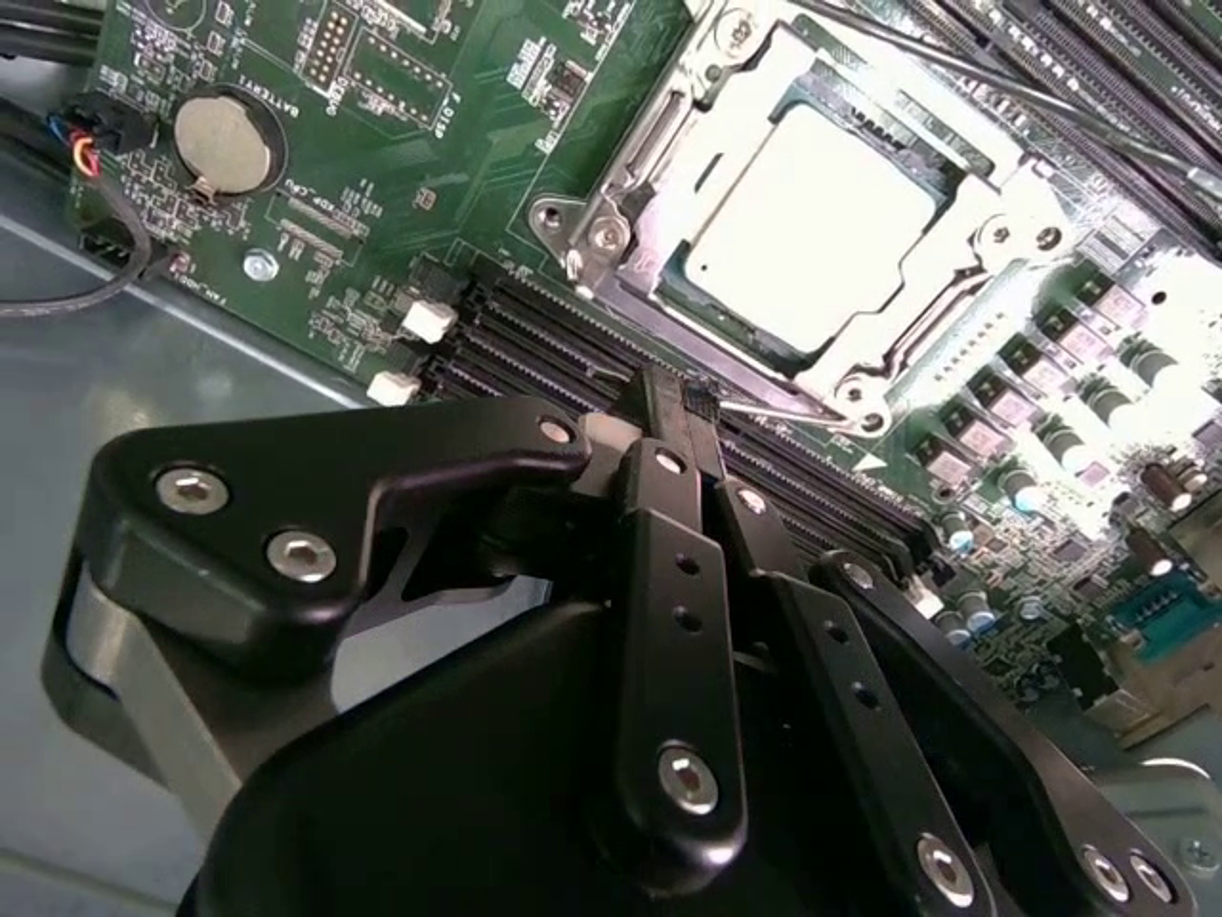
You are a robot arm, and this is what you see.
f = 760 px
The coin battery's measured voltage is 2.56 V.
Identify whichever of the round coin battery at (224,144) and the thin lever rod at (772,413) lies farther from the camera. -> the thin lever rod
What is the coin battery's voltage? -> The coin battery's voltage is 2.56 V.
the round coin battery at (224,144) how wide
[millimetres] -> 24 millimeters
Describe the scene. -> A black mechanical gripper reaches over a green circuit board mounted in a grey metal case. A shiny processor sits in a metal frame, with rows of long black slots on either side of it. A round silver battery and a cable with coloured wires are at the upper left.
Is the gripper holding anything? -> Nothing clearly visible
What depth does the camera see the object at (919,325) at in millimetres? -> 172 millimeters
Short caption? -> Black gripper over a green motherboard
